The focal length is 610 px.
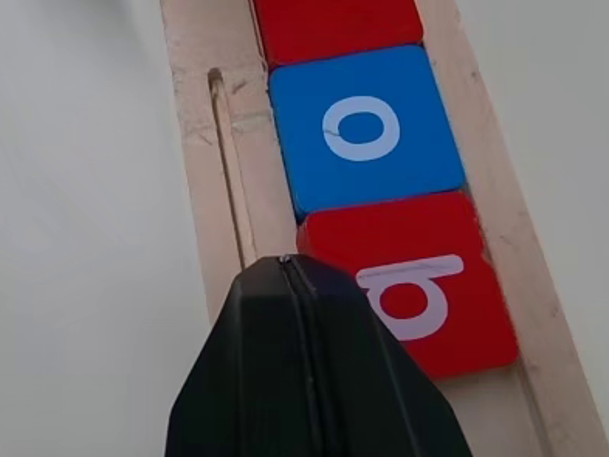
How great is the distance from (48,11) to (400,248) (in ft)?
0.295

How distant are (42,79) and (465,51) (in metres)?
0.085

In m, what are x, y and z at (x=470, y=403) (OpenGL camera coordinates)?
(0.026, -0.028, -0.100)

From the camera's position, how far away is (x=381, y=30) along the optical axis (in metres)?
0.114

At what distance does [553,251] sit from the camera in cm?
11.6

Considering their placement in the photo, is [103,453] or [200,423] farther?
[103,453]

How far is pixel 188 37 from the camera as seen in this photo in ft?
0.384

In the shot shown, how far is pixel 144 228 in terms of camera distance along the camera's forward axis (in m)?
0.112

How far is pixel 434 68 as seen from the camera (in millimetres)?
117

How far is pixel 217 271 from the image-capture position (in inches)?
4.11

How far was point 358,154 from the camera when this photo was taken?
0.107 meters

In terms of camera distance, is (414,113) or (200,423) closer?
(200,423)

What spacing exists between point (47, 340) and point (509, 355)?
7.7 centimetres

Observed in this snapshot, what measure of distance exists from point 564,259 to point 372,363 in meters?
0.062

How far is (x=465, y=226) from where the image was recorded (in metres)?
0.104

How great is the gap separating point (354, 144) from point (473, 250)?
2.6 centimetres

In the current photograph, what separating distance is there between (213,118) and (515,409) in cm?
7.1

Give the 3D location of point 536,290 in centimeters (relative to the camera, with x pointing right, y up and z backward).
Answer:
(3.8, -1.0, -10.7)

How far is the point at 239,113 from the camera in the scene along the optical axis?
0.112 meters

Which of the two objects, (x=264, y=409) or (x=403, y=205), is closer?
(x=264, y=409)

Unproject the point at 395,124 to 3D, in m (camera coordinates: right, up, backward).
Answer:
(0.016, 0.018, -0.109)
